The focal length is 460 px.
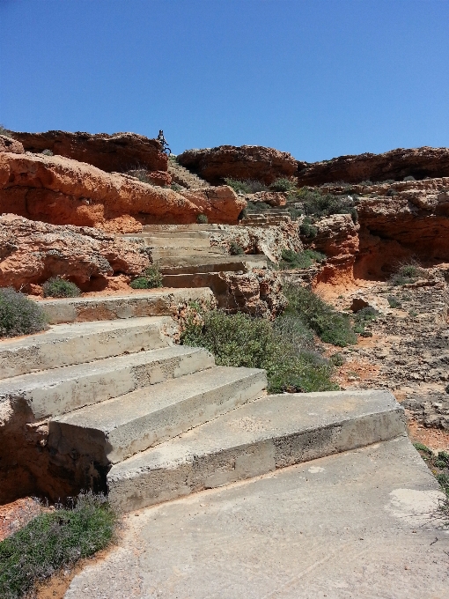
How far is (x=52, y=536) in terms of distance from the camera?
230 centimetres

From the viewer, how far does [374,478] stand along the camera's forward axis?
119 inches

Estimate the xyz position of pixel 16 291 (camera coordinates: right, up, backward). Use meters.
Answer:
(-2.47, 0.10, -5.42)

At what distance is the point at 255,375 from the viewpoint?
4.18m

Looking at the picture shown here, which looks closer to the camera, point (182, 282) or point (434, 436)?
point (434, 436)

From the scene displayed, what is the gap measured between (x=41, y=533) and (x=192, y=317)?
364cm

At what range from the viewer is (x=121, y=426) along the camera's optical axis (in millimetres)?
2826

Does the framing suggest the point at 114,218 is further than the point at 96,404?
Yes

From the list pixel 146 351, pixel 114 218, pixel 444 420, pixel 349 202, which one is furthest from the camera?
pixel 349 202

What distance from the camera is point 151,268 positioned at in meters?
7.09

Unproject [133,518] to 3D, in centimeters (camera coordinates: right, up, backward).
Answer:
(-52, -126, -262)

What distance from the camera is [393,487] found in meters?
2.88

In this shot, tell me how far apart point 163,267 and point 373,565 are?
566 centimetres

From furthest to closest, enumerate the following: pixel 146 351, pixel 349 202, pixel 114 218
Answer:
pixel 349 202
pixel 114 218
pixel 146 351

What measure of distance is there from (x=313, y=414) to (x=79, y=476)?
5.87ft

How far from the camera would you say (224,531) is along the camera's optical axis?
2471mm

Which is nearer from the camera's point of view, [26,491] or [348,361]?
[26,491]

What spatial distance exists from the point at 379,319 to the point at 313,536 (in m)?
9.79

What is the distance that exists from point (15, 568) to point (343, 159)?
89.7 feet

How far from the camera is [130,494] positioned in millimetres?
2676

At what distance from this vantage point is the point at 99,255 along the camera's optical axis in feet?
21.0

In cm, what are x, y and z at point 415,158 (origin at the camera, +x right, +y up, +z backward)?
(1043, 769, -2489)

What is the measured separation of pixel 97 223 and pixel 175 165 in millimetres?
18263
